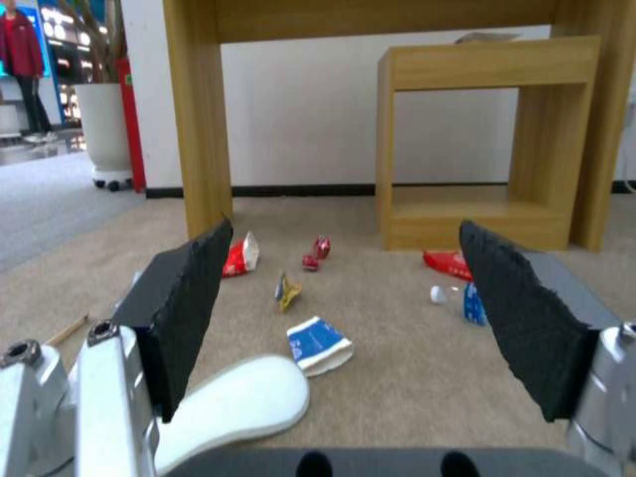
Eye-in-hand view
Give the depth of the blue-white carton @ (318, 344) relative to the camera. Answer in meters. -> Approx. 0.620 meters.
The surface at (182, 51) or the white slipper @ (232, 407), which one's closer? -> The white slipper @ (232, 407).
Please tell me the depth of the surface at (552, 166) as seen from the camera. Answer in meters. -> Approx. 1.023 meters.
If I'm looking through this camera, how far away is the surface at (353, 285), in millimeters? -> Approx. 864 millimeters.
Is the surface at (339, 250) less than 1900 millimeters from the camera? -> Yep.
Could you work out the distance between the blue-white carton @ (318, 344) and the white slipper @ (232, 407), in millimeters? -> Approx. 192 millimeters.
